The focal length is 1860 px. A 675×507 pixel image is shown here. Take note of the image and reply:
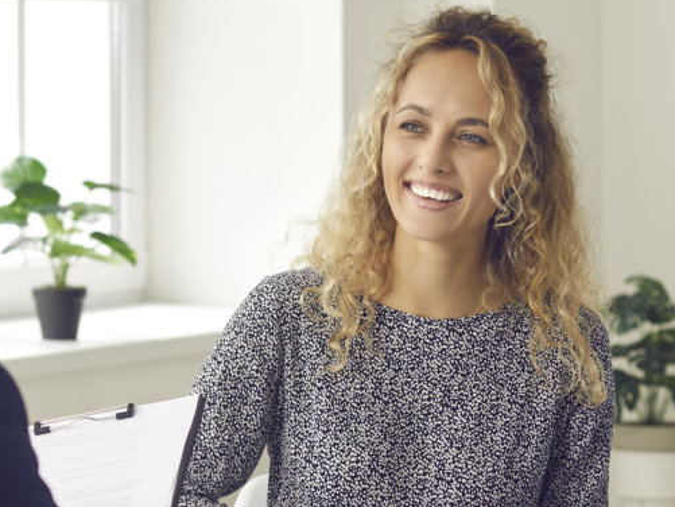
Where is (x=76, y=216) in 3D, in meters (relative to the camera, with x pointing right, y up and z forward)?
(-0.51, 0.07, 3.65)

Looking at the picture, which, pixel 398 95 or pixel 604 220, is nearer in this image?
pixel 398 95

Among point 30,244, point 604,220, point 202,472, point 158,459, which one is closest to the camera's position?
point 158,459

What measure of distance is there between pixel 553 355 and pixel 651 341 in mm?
2282

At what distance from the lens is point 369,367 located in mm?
2104

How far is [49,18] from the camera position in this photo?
409cm

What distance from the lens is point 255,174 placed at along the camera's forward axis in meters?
4.28

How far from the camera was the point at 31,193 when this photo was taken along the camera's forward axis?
3.57 metres

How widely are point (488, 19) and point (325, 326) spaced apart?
44 centimetres

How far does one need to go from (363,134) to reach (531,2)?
220 centimetres

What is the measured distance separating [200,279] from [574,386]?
2.33 meters

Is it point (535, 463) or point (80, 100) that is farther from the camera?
point (80, 100)

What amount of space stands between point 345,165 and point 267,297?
286 millimetres

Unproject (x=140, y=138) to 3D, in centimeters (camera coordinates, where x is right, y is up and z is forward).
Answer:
(-46, 27, 436)

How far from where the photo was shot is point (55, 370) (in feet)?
11.5

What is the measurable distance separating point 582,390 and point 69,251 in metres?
1.71

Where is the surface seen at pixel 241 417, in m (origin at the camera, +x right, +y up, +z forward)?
(-0.11, -0.18, 2.09)

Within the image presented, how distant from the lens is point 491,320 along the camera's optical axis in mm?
2148

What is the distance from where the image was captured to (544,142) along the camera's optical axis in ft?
7.45

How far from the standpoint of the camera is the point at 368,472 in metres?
2.06

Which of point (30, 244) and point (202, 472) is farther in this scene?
point (30, 244)

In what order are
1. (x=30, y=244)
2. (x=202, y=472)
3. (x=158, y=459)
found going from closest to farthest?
1. (x=158, y=459)
2. (x=202, y=472)
3. (x=30, y=244)

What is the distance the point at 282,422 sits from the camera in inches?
83.3
